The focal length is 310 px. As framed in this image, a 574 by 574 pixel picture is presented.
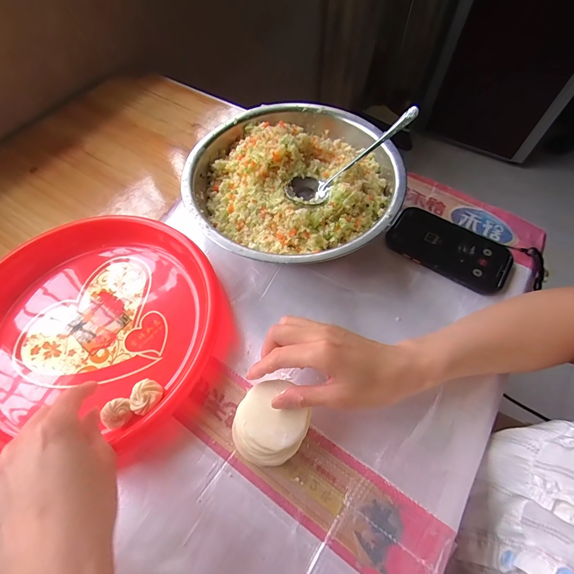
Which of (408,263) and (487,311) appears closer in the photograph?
(487,311)

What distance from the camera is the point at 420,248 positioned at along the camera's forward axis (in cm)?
41.7

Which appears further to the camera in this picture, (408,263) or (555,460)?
(408,263)

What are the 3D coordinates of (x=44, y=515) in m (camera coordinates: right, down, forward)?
(-0.139, 0.131, 0.177)

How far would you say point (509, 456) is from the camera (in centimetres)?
30.5

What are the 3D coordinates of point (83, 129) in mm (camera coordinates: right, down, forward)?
(-379, -294, 576)

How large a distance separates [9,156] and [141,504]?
23.94 inches

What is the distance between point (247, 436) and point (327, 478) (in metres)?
0.092

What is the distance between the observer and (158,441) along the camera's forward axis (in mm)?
317

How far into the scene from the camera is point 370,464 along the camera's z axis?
0.302 metres

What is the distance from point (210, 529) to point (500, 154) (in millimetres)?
2182

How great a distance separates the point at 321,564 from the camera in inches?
10.54

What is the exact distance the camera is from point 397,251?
42.2cm

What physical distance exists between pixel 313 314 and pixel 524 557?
281 millimetres

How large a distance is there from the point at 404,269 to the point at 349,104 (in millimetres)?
2018

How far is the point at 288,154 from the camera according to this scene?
15.03 inches

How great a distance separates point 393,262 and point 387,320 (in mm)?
90

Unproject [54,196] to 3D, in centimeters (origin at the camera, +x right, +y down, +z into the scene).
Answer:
(-37.2, -14.5, 49.4)

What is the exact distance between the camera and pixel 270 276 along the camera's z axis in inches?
16.03

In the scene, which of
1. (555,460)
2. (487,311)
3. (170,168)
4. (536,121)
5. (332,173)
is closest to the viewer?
(555,460)

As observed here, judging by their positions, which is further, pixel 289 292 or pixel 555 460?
pixel 289 292

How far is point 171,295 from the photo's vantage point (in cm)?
39.7

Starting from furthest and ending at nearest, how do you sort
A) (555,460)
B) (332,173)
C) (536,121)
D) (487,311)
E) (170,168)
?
(536,121) → (170,168) → (332,173) → (487,311) → (555,460)
